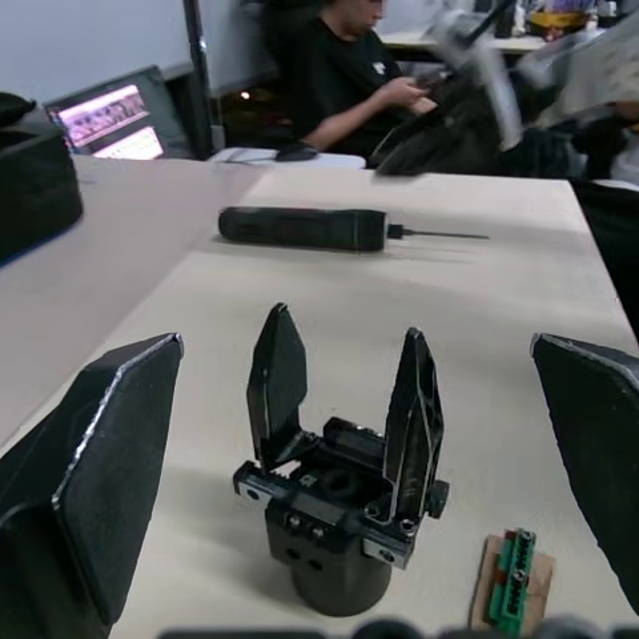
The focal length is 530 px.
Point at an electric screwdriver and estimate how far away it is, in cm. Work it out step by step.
Pixel: (352, 229)
Endpoints: (352, 250), (353, 209)
Span in the image = sqrt((353 - 352)**2 + (250 - 209)**2) = 41 px
True span ~ 4.0 cm
Distance = focal length * true span / span in the image = 530 * 4.0 / 41 = 51.7 cm
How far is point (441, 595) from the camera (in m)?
0.231
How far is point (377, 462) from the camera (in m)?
0.216
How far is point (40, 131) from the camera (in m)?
0.541
